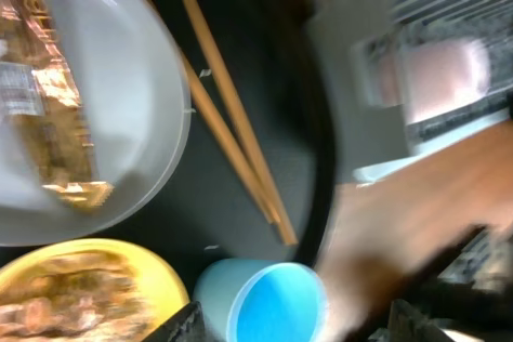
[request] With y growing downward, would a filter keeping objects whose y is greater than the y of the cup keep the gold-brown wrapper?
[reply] No
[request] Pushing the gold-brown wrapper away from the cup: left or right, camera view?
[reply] Left
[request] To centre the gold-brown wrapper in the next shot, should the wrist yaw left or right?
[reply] Left
